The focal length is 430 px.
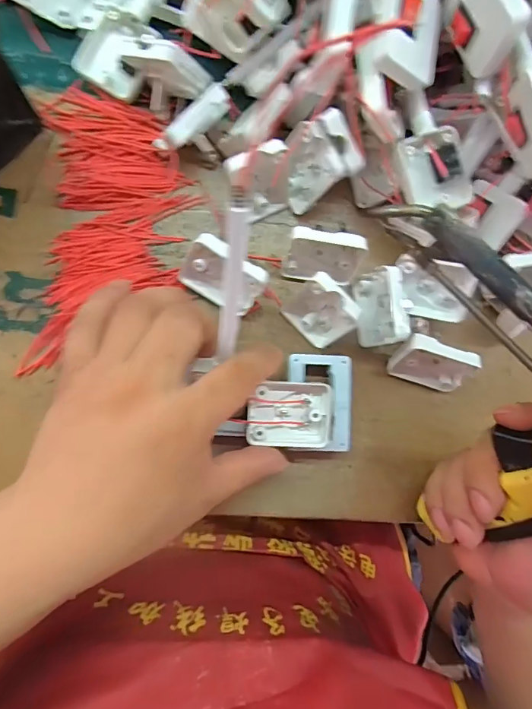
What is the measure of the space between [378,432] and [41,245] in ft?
0.82

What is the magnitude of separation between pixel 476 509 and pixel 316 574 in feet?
0.51

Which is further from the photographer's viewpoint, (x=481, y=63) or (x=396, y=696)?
(x=396, y=696)

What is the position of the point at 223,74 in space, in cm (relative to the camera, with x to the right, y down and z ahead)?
(-2.9, -18.8, 28.7)

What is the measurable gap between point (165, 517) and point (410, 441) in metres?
0.18

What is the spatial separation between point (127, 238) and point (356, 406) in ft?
0.61

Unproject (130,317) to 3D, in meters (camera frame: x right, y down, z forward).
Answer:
(-0.065, -0.018, 0.206)

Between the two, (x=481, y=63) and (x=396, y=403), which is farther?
(x=396, y=403)

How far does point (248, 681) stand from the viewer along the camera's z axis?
0.787 feet

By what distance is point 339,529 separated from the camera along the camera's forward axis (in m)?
0.38

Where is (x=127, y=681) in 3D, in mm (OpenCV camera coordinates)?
(-74, 175, 233)

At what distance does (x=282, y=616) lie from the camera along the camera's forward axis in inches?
11.34

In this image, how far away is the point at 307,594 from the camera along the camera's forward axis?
31.8cm

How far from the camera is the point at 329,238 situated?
0.866 ft

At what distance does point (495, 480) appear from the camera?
0.23 meters

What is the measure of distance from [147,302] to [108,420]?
6.0 cm

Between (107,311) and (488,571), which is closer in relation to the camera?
(107,311)

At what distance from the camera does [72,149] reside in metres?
0.28

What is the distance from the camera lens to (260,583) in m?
0.31

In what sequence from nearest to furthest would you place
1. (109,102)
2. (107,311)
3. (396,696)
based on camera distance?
(107,311)
(396,696)
(109,102)

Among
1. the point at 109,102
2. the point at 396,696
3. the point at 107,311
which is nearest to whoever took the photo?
the point at 107,311

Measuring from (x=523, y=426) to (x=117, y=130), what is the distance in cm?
29.5

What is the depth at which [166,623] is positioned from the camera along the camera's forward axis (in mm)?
268
